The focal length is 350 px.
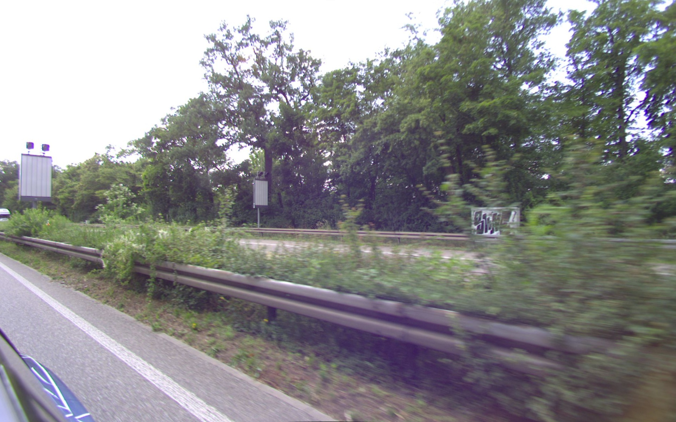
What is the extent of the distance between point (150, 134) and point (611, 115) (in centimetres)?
4201

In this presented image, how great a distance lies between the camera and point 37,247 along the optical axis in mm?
14287

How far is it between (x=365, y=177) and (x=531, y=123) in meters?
9.79

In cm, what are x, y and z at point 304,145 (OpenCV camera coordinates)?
(-238, -513, 2894)

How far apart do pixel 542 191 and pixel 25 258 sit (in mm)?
21755

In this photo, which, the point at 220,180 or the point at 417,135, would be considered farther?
the point at 220,180

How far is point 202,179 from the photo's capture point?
1525 inches

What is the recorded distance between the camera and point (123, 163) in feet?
189

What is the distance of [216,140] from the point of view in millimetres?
30642

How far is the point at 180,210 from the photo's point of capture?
43.6 metres

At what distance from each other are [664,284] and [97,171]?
70121mm

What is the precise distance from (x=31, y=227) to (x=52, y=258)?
4.33 meters

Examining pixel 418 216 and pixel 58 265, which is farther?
pixel 418 216

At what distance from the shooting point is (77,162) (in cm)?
7368

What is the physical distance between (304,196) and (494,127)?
17217mm

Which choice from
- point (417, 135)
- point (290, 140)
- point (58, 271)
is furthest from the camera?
point (290, 140)

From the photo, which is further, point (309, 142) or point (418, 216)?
point (309, 142)

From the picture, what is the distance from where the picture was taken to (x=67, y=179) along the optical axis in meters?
72.5

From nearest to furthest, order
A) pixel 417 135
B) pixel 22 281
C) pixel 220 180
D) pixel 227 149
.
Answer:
1. pixel 22 281
2. pixel 417 135
3. pixel 227 149
4. pixel 220 180

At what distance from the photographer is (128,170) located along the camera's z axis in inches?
2177

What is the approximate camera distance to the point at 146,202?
177 ft

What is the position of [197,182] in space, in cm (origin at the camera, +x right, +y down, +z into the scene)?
(-1517, -301, 3944)

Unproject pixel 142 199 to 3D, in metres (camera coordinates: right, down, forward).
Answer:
(-29.43, -1.57, 54.31)
